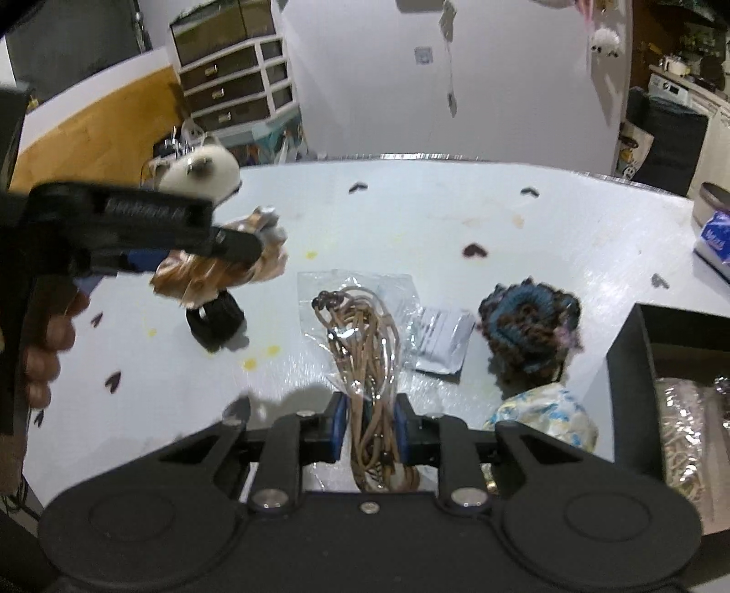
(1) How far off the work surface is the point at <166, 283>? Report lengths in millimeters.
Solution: 135 millimeters.
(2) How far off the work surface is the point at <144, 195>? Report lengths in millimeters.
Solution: 210 millimeters.
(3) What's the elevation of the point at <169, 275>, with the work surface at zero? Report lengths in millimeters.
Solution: 139 millimeters.
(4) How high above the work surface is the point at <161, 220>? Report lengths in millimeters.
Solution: 199 millimeters.
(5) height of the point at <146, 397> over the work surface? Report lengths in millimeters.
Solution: 0 millimeters.
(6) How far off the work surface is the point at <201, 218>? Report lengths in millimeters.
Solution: 189 millimeters.
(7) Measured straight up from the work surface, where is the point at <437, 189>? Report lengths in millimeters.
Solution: 0 millimeters.
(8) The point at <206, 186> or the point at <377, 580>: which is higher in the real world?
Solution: The point at <377, 580>.
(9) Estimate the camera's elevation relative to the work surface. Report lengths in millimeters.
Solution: 242 millimeters.
